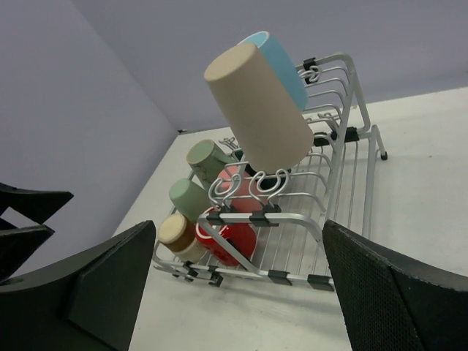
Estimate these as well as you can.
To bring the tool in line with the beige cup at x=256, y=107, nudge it right.
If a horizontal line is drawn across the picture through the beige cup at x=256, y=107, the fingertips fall below it.
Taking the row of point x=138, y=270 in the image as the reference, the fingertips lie above it.
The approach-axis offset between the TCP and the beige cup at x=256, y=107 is 15.3 centimeters.
